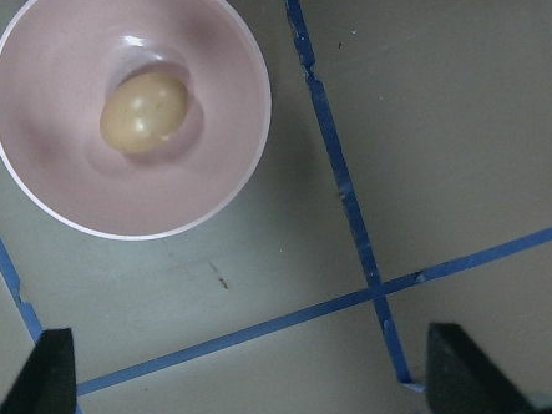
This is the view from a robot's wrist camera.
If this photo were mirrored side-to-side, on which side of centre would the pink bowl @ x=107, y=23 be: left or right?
right
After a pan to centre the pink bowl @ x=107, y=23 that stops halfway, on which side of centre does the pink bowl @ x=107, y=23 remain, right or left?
left
